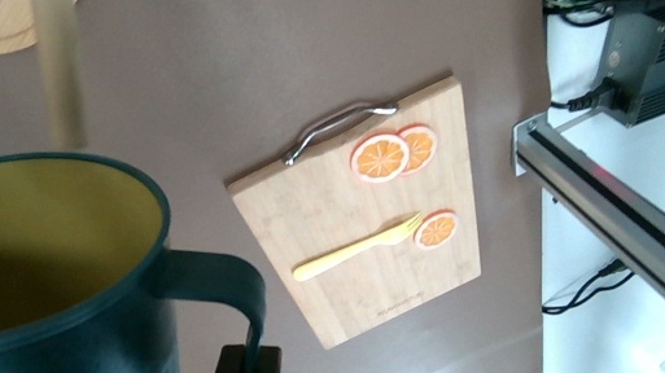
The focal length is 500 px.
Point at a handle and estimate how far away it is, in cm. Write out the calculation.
Pixel: (313, 268)
Edge pixels: (295, 276), (376, 236)
Apparent size = sqrt((376 - 295)^2 + (276 - 236)^2) = 90 px
True size: about 10.1 cm
Depth = focal length * true size / apparent size = 500 * 10.1 / 90 = 56.1 cm
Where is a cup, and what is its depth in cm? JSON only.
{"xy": [22, 275], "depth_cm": 18.3}
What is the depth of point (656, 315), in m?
1.027
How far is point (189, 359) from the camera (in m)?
0.637
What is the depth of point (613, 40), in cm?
49.9
